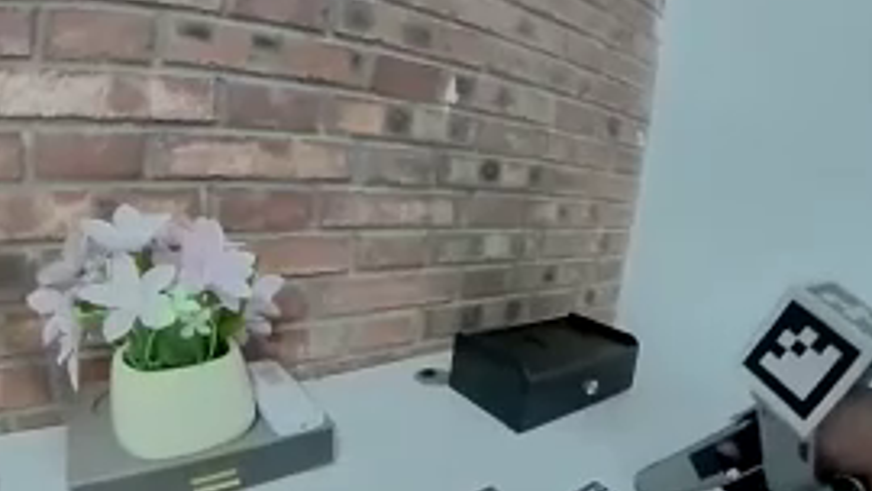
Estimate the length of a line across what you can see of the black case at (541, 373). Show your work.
Real span ≈ 25.8 cm
Opposite edges: (454, 387), (633, 359)
Span in the image = √((633 - 454)² + (387 - 359)²) = 181 px
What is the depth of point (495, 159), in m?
0.745
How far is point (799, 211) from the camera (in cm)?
81.7
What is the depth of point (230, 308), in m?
0.362
